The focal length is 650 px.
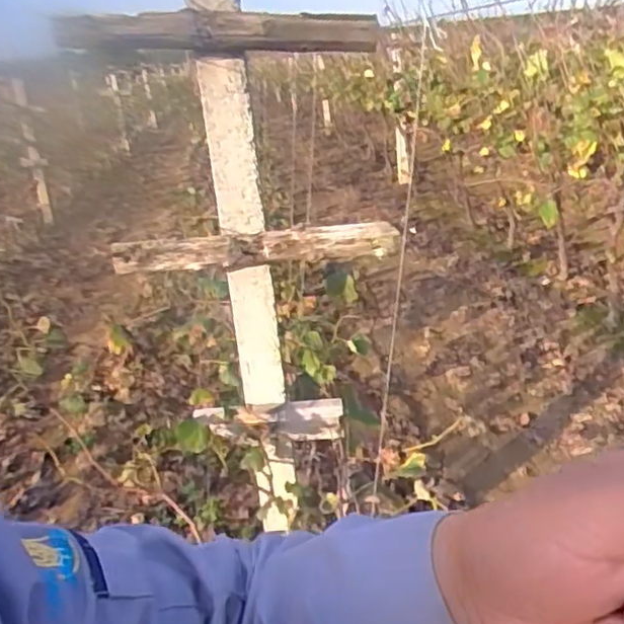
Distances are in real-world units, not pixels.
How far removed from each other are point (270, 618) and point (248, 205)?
1.013 meters

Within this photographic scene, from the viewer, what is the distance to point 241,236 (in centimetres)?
126.3

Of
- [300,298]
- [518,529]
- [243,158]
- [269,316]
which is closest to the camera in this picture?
[518,529]

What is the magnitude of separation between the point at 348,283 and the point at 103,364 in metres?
1.685

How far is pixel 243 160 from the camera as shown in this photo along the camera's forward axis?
4.040ft

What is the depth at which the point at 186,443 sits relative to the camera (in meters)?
1.283

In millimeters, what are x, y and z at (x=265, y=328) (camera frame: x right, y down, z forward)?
(-101, 37, 1439)

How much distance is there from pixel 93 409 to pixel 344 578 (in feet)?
8.011

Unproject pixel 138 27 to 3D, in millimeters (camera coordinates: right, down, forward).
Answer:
(-277, -453, 1041)

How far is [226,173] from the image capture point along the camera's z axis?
1.248m

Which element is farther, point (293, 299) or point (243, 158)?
point (293, 299)

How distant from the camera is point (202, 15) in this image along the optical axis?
1.034 metres

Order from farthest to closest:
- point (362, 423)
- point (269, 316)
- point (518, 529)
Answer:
point (362, 423), point (269, 316), point (518, 529)

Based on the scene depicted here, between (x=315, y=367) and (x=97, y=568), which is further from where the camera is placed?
(x=315, y=367)

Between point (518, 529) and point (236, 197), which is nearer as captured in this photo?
point (518, 529)

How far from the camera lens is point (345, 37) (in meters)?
1.075

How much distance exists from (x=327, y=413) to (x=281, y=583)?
112.1 cm

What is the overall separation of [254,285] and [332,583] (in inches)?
42.92

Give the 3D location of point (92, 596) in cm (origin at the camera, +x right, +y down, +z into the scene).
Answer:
(-10.3, 13.4, 31.0)

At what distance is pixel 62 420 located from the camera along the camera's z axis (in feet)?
8.277

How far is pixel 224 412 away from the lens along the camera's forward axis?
1.375 m

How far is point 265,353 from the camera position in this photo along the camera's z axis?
146.5cm

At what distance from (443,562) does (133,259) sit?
1.054m
